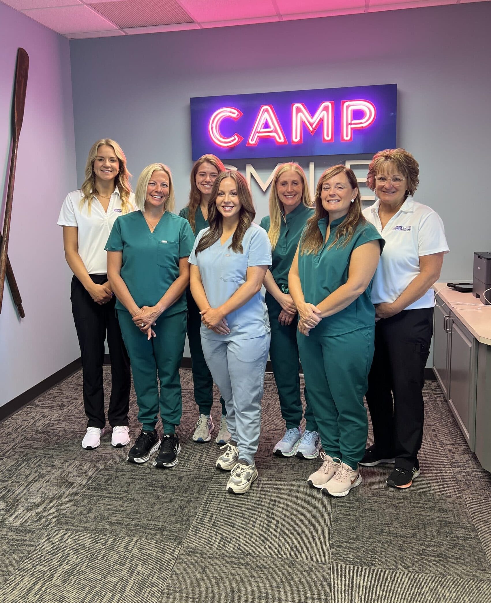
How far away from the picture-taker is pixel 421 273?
2203 mm

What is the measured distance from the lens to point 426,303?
2.26 m

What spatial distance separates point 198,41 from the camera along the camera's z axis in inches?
152

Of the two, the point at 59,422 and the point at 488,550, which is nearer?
the point at 488,550

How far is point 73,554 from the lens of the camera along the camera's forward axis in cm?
193

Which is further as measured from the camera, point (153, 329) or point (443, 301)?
point (443, 301)

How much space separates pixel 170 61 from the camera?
3.92 m

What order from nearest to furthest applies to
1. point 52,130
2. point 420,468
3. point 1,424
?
1. point 420,468
2. point 1,424
3. point 52,130

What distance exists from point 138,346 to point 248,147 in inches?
77.8

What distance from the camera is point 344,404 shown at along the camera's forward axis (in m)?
2.23

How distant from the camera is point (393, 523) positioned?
82.5 inches

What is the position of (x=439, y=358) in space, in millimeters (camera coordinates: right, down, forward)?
(1343, 397, 3543)

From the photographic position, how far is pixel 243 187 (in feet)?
7.54

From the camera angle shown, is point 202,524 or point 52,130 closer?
point 202,524

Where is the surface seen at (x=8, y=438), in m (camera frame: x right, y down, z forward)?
(-1.37, 0.79, 2.96)

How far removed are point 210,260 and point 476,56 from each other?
259cm

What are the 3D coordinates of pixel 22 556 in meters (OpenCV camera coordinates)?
(-0.84, 0.96, 1.92)

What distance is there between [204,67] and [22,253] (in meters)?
1.93

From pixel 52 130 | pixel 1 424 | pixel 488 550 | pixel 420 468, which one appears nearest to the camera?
pixel 488 550

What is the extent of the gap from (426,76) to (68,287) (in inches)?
123

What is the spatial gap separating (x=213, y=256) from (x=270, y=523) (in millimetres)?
1165

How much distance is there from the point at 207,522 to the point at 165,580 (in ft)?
1.16

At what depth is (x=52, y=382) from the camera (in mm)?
3855
